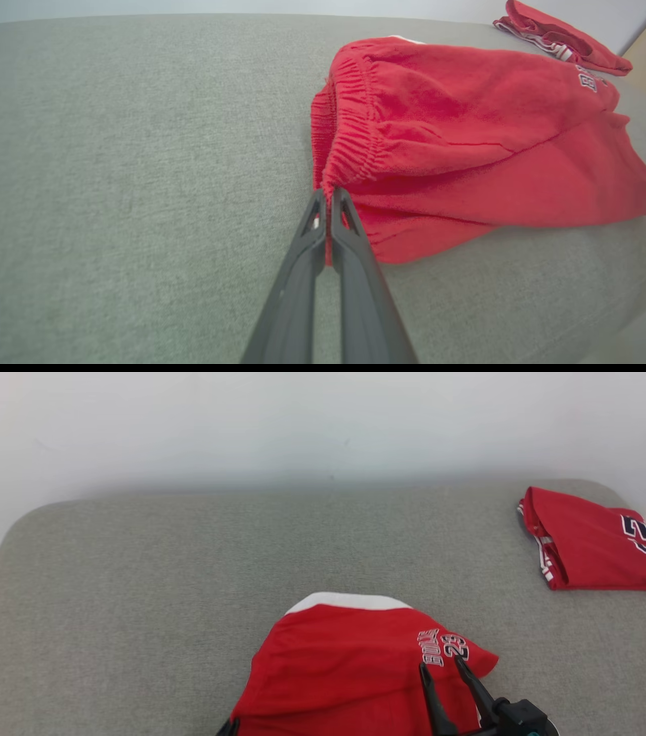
Q1. Where along the depth axis is the red shorts at (465,145), counting from the camera, in inches?
A1. ~6.0 in

Q2. Find the distance between the point at (83,23) and the camera. I need it in inches.
A2. ~11.0 in

Q3. Estimate the distance from the camera to the point at (273,119). I need it in inches.
A3. ~7.7 in

